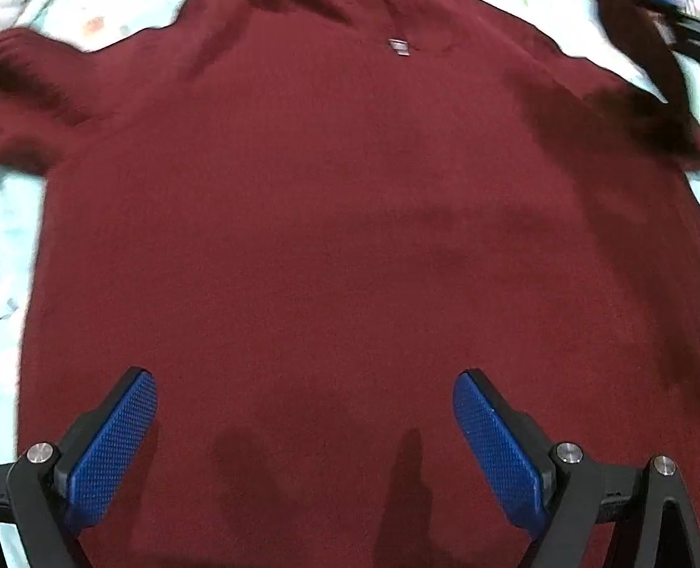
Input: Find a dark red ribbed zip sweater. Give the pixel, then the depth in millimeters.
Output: (362, 231), 183 mm
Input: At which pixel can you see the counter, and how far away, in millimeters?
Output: I can't see the counter here.
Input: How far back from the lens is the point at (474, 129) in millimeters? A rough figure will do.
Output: About 232 mm from the camera.
